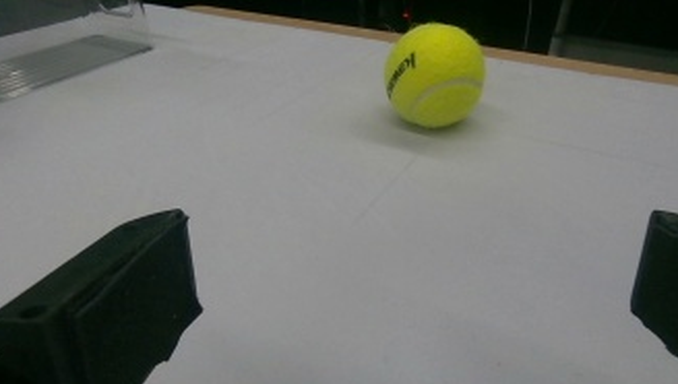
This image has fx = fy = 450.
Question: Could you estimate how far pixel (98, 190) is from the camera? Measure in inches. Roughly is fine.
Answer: 10 in.

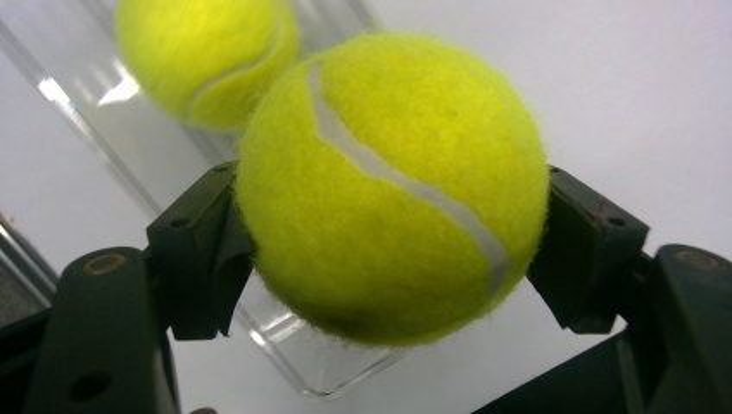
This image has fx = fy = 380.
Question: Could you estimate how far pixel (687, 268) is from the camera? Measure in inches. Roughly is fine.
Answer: 3 in.

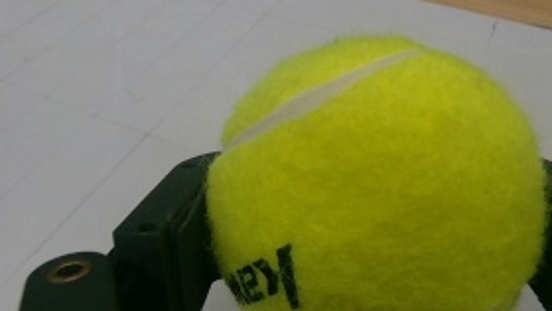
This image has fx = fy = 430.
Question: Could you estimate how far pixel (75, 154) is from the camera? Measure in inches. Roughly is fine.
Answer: 7 in.

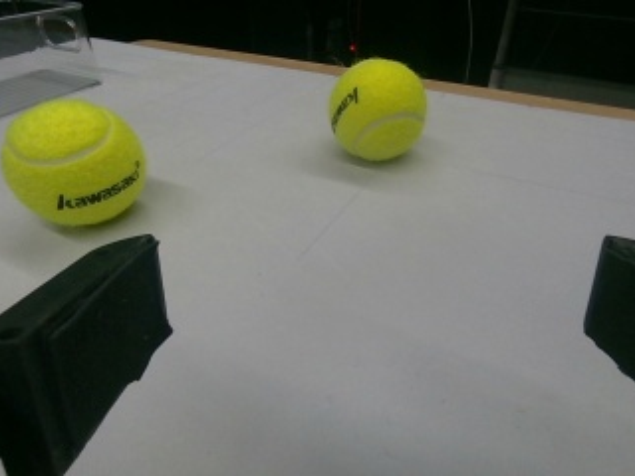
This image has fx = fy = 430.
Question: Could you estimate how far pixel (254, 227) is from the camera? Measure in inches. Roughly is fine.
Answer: 9 in.

